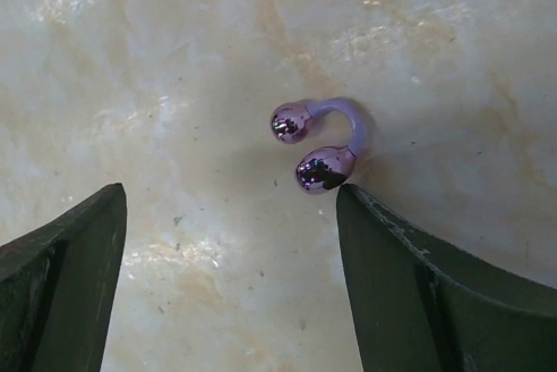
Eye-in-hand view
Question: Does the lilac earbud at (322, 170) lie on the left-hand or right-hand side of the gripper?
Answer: right

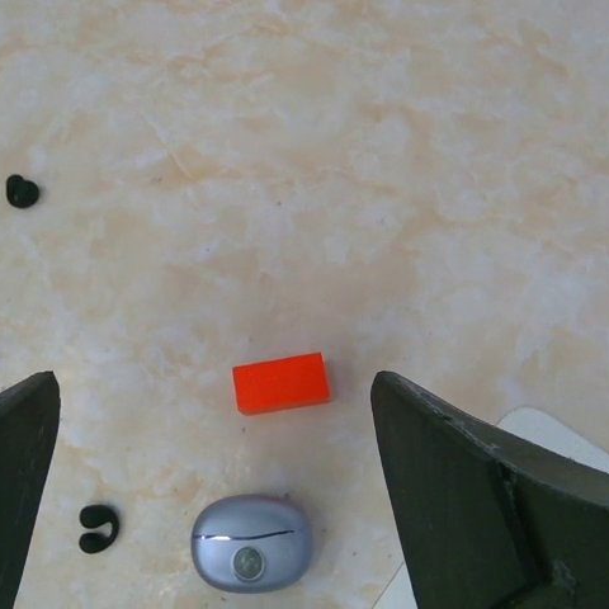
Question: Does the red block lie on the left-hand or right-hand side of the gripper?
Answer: right

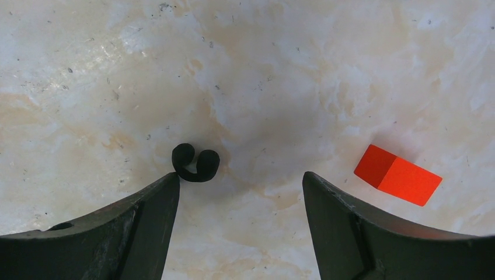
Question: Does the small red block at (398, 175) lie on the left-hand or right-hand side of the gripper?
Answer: right

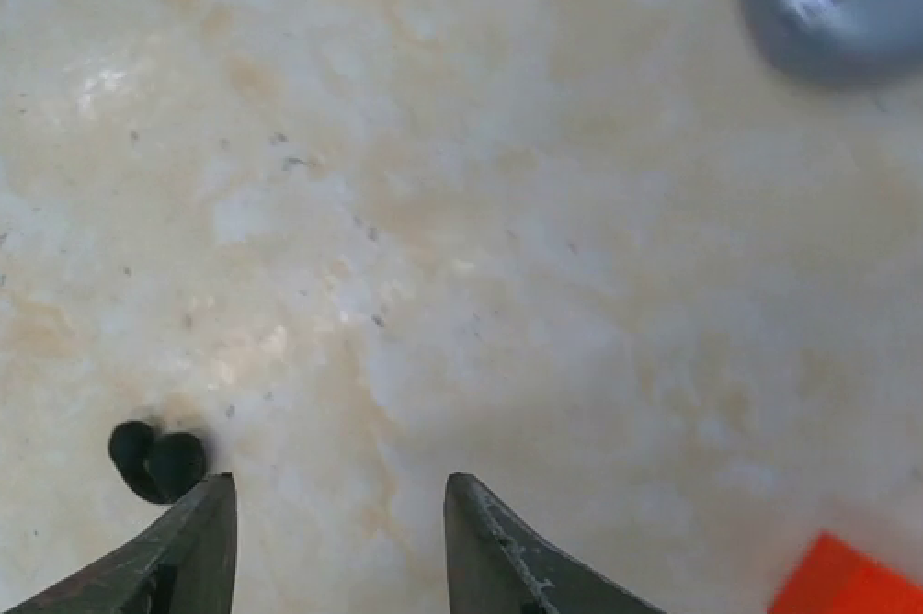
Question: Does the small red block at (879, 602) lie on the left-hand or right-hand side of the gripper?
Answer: right

